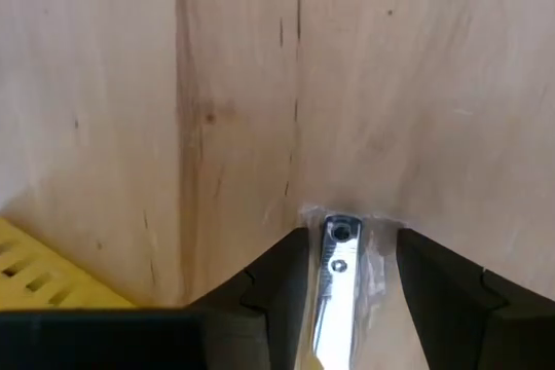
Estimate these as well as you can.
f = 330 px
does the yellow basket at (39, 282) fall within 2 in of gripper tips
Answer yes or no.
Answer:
No
